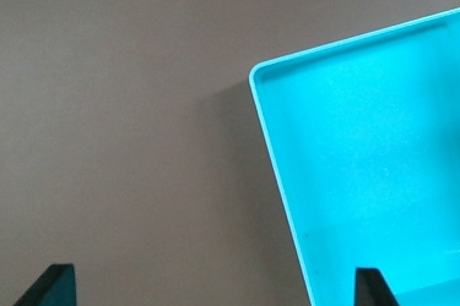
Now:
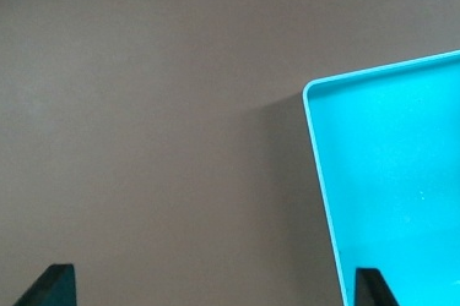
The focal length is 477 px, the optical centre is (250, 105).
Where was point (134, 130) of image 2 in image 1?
[86, 126]
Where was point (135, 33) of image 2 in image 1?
[79, 26]
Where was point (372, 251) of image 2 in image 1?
[339, 232]
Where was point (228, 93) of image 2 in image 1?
[180, 81]
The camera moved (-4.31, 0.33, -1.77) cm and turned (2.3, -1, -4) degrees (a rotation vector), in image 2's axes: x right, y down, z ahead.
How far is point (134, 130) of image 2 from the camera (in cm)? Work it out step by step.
Match in image 1: (86, 126)
Lens distortion: small
With the camera's turn undone = (86, 126) rotated by (-2.3, 1, 4) degrees = (93, 134)
Disparity in x = 93 - 134 = -41 px
Pixels from centre = 93 - 250 = -157 px
Depth = (focal length * move right - pixels from centre * move ahead) / disparity = (477 * (-4.31) - (-157) * (-1.77)) / (-41) = (-2055.87 - 277.89) / (-41) = -2333.76 / (-41) = 56.9 cm
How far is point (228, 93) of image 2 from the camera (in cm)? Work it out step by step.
Match in image 1: (180, 81)
Lens distortion: small
With the camera's turn undone = (180, 81) rotated by (-2.3, 1, 4) degrees = (190, 96)
Disparity in x = 190 - 228 = -38 px
Pixels from centre = 190 - 250 = -60 px
Depth = (focal length * move right - pixels from centre * move ahead) / disparity = (477 * (-4.31) - (-60) * (-1.77)) / (-38) = (-2055.87 - 106.2) / (-38) = -2162.07 / (-38) = 56.9 cm
